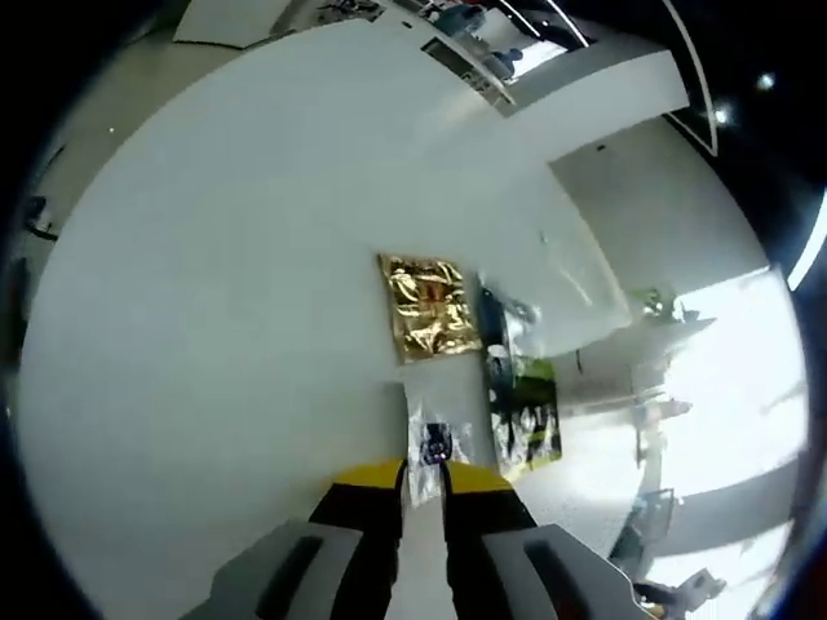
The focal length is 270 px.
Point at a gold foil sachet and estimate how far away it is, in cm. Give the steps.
Pixel: (429, 304)
Edges: (422, 259), (440, 354)
Span in the image = √((440 - 422)² + (354 - 259)²) = 97 px
Real span ≈ 5.7 cm
Distance from the camera = focal length × real span / span in the image = 270 × 5.7 / 97 = 15.9 cm
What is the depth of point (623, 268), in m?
2.052
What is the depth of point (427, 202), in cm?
18.0
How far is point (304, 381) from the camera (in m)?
0.097
